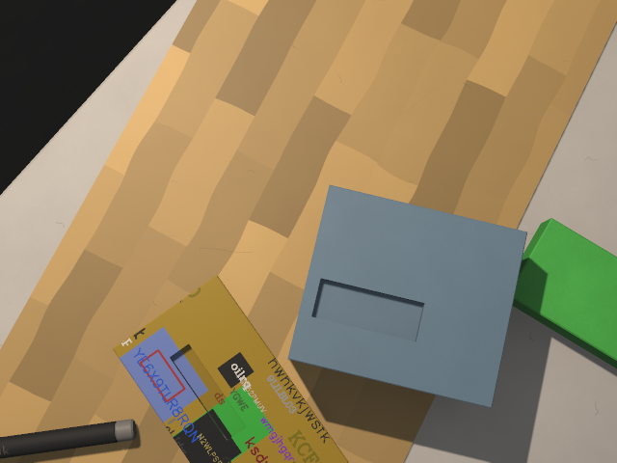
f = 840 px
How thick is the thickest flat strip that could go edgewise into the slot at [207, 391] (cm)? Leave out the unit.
1.3
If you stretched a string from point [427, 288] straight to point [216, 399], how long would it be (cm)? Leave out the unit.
13.7
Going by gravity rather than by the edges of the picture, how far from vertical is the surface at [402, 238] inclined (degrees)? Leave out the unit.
90
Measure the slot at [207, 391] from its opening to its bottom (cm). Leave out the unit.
0.5
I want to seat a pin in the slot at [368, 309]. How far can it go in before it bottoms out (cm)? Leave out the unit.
0.5
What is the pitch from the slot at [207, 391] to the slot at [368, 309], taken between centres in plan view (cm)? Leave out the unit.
9.6
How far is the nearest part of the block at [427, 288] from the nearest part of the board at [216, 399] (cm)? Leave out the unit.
0.6
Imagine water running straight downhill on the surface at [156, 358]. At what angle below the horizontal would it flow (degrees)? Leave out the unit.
0
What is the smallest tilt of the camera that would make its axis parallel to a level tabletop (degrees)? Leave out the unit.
82
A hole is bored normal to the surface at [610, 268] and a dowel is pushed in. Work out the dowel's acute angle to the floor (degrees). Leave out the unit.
90
